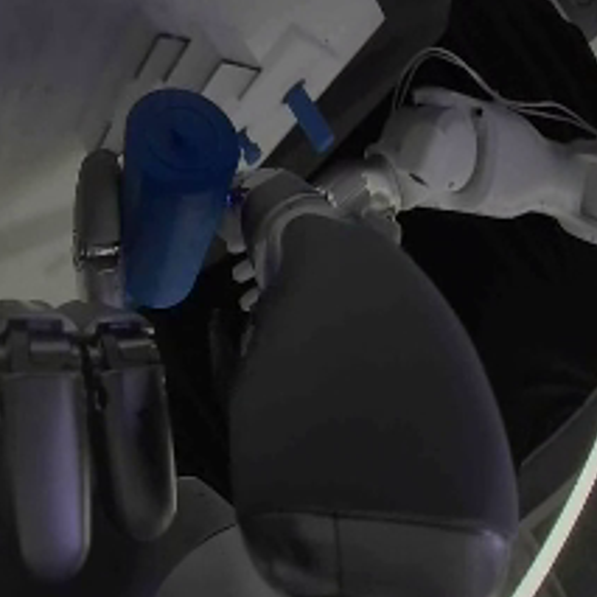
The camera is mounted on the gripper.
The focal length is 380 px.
> Measure the spot at pixel x=7, y=214 to the spot at pixel x=270, y=130, straight line. Report lengths in cm.
21.6 cm
> depth of the spot at pixel x=7, y=214
Report lengths in cm.
12.6 cm
> Going by depth from the camera, is the spot at pixel x=107, y=93 the nearer one relative to the spot at pixel x=270, y=130? Reply YES or NO.
YES
> What's the z-distance of the spot at pixel x=287, y=7 from the camera? Report lengths in cm.
17.6 cm
> What's the spatial distance between the spot at pixel x=287, y=7 and the spot at pixel x=121, y=51? Report lengths in cm.
10.0 cm
> If I'm looking through this camera, how far away is the spot at pixel x=262, y=1? Report lengths in cm.
15.6 cm
> Which has more distance from the camera: the spot at pixel x=121, y=51 or the spot at pixel x=340, y=1?
the spot at pixel x=340, y=1
